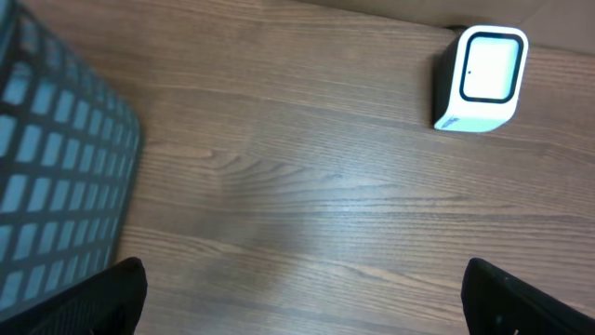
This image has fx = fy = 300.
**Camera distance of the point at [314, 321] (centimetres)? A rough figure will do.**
That's 41 centimetres.

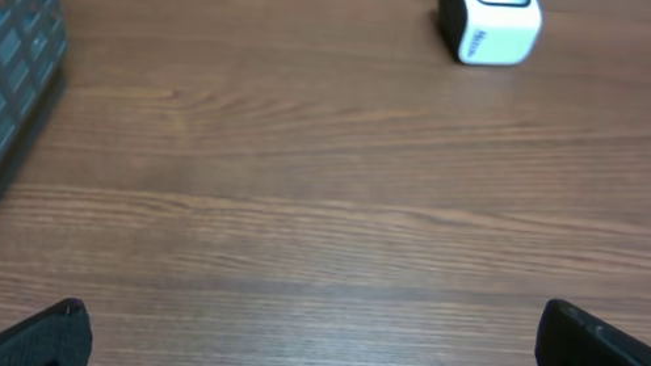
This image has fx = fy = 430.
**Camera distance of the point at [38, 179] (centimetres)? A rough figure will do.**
That's 32 centimetres.

